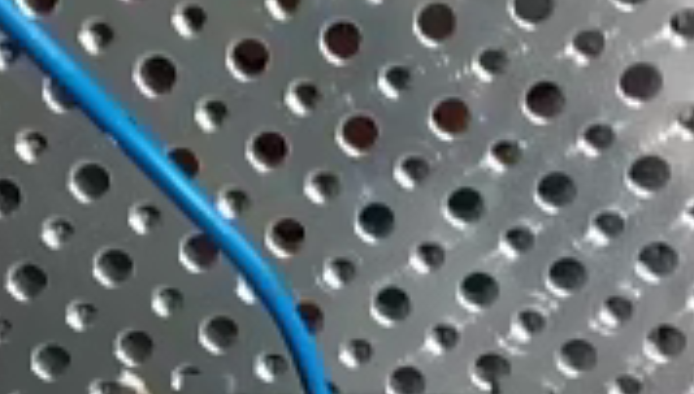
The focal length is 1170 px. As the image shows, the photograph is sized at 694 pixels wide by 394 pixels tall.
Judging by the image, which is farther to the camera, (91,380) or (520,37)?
(91,380)

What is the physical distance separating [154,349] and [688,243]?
0.405 ft

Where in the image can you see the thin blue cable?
[99, 115]

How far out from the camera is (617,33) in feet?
0.81

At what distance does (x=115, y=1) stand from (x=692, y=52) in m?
0.12

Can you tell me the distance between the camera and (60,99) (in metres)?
0.26

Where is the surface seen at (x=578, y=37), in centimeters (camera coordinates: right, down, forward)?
(4.9, -3.4, 25.3)

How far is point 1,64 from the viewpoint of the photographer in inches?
9.98

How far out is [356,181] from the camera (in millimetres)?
258

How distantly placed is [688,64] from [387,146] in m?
0.07

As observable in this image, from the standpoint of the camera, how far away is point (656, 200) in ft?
0.85

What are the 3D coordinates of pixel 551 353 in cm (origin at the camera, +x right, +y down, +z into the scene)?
(4.7, 3.6, 26.9)

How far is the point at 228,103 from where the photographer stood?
0.25m

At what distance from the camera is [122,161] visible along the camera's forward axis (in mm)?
258

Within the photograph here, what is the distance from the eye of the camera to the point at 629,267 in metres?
0.26

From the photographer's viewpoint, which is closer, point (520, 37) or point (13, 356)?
point (520, 37)

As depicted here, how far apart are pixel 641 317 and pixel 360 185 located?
0.07 m
